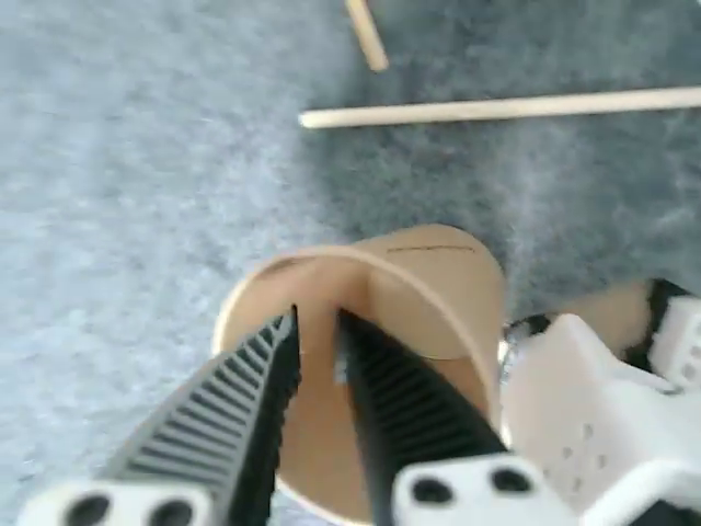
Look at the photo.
- What depth would a depth sensor at the camera report for the surface at (80, 135)? Roughly is fine. Answer in a sentence.
- From the viewpoint of this photo, the surface at (80, 135) is 19 cm away.
- Please report the distance between the lens and the surface at (329, 151). Roughly is fine. Answer in a sentence.
- The range from the camera to the surface at (329, 151) is 18 cm.
- Is the distance from the camera to the surface at (128, 129) greater than the distance to the surface at (128, 475)? (Y/N)
- Y
- Please report the distance between the lens and the surface at (220, 156). Roughly is fine. Answer in a sentence.
- In this image, the depth of the surface at (220, 156) is roughly 18 cm.
- Estimate how far from the lens the surface at (36, 68) is. Roughly is fine. Answer in a sentence.
- The surface at (36, 68) has a depth from the camera of 18 cm.
- Please report the distance between the lens and the surface at (52, 408). Roughly is fine. Answer in a sentence.
- Seen from the camera, the surface at (52, 408) lies at a depth of 24 cm.
- How long would a straight line from the surface at (36, 68) to the surface at (52, 408) be? Roughly is fine. Answer in a sentence.
- The Euclidean distance from the surface at (36, 68) to the surface at (52, 408) measures 15 cm.
